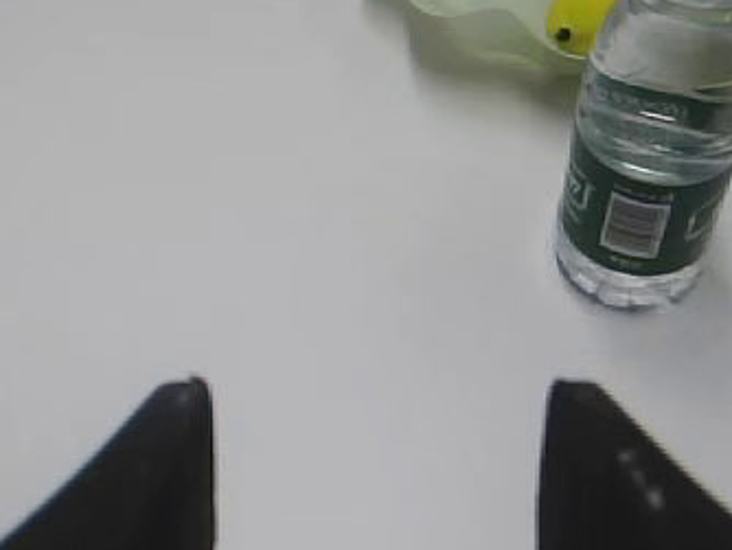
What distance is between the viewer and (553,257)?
44.6 cm

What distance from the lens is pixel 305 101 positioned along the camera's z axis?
0.507 meters

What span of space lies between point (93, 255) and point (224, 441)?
0.107 metres

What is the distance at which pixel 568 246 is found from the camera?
1.362ft

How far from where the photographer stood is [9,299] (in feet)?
1.442

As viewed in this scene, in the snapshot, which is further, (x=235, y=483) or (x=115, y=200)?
(x=115, y=200)

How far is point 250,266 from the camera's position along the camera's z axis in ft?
1.466

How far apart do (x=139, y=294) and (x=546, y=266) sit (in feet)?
0.546

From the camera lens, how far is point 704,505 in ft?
0.308

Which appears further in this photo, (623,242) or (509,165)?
(509,165)

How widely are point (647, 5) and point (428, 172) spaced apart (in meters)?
0.162

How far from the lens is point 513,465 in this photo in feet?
1.282

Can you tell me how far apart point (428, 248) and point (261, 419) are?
0.335ft

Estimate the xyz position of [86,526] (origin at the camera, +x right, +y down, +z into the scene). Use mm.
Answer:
(-22, 20, 88)

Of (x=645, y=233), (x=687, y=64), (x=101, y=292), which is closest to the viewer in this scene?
(x=687, y=64)

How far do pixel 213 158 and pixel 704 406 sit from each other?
0.761 ft

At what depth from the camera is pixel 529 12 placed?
0.546 m

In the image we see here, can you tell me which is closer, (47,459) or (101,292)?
(47,459)

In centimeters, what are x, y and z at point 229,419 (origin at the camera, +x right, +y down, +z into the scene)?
(-5.1, 5.3, 40.5)

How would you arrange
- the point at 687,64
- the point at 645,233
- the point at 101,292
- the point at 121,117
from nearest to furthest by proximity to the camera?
the point at 687,64
the point at 645,233
the point at 101,292
the point at 121,117

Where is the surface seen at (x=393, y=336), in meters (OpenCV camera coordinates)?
(0.011, 0.024, 0.425)

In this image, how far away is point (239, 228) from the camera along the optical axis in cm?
45.9

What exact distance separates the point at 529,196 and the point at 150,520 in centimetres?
38.9
